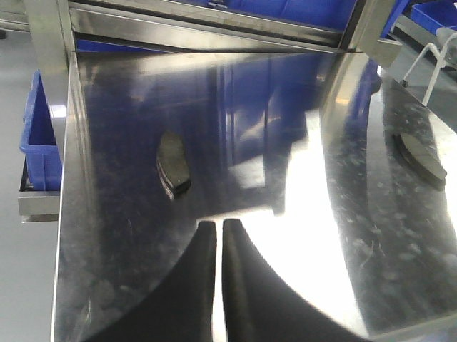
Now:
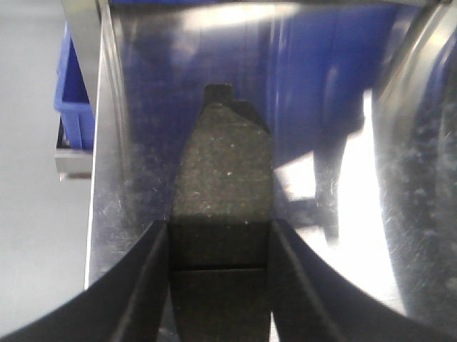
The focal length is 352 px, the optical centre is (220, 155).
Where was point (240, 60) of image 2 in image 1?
[191, 92]
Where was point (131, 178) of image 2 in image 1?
[96, 178]
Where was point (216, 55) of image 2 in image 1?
[170, 88]
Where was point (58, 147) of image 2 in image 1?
[22, 190]
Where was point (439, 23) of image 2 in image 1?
[355, 65]
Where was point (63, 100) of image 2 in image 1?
[29, 143]
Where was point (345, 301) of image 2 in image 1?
on the gripper
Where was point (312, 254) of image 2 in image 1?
on the gripper
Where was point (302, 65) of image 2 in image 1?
[243, 95]
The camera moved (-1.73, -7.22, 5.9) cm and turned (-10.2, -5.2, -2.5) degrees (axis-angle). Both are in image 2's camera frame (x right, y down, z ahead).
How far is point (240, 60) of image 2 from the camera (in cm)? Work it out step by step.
In image 1: (191, 92)
Lens distortion: small
Corrected for the turn = (191, 92) rotated by (10.2, 5.2, 2.5) degrees = (227, 24)
Parallax in y = 24 − 60 = -36 px
Pixels from centre = 24 − 155 = -131 px
Depth = (focal length × move down − pixels from centre × move ahead) / parallax = (352 × (-7.22) − (-131) × 5.9) / (-36) = (-2541.44 − (-772.9)) / (-36) = -1768.54 / (-36) = 49.1 cm
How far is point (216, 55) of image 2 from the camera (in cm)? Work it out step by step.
In image 1: (170, 88)
Lens distortion: small
Corrected for the turn = (170, 88) rotated by (10.2, 5.2, 2.5) degrees = (205, 19)
Parallax in y = 19 − 55 = -36 px
Pixels from centre = 19 − 155 = -136 px
Depth = (focal length × move down − pixels from centre × move ahead) / parallax = (352 × (-7.22) − (-136) × 5.9) / (-36) = (-2541.44 − (-802.4)) / (-36) = -1739.04 / (-36) = 48.3 cm
